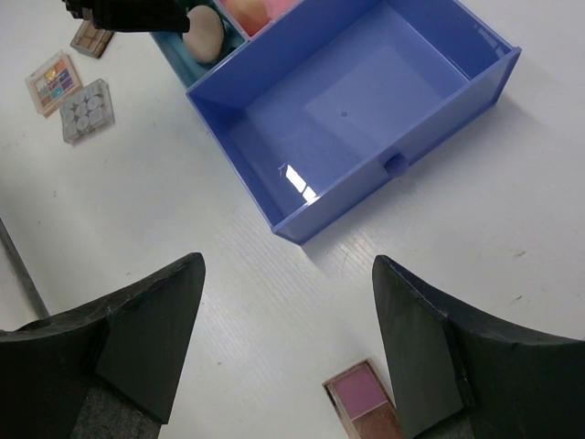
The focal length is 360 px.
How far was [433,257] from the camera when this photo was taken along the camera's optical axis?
309 mm

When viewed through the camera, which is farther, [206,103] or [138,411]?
[206,103]

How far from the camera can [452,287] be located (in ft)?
0.982

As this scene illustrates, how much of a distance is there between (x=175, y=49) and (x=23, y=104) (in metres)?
0.256

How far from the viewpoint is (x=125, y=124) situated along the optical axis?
445mm

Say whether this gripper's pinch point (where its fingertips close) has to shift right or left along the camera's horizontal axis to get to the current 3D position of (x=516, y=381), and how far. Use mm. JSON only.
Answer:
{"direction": "right", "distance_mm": 37}

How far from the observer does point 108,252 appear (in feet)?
1.340

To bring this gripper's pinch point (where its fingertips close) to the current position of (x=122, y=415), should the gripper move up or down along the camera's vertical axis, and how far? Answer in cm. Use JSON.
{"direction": "down", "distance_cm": 2.8}

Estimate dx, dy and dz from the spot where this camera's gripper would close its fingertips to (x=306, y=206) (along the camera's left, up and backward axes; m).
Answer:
(-0.010, 0.027, -0.123)

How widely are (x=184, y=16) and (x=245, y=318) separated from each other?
29.2cm

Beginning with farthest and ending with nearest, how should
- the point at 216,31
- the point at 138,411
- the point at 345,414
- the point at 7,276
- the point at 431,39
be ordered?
the point at 7,276
the point at 216,31
the point at 431,39
the point at 345,414
the point at 138,411

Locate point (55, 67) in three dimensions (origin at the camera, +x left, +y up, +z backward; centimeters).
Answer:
(34.8, 21.2, -50.3)

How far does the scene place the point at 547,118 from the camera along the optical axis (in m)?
0.308

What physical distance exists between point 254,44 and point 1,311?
428mm

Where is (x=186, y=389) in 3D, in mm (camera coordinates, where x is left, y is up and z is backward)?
(110, -167, -345)

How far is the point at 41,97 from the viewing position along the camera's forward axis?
49.8 cm

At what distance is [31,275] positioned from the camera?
1.422 feet

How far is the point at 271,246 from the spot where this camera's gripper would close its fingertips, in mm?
206

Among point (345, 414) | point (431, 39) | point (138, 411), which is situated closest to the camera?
point (138, 411)

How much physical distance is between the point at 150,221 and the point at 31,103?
29.1cm

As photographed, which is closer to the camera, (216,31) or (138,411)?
(138,411)

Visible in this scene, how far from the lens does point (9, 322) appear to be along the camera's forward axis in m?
0.419

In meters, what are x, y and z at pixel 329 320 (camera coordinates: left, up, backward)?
(-0.026, -0.093, -0.322)

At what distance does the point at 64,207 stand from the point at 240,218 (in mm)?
245

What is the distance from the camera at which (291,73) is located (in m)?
0.386

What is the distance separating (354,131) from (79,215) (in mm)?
342

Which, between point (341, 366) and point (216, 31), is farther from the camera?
point (216, 31)
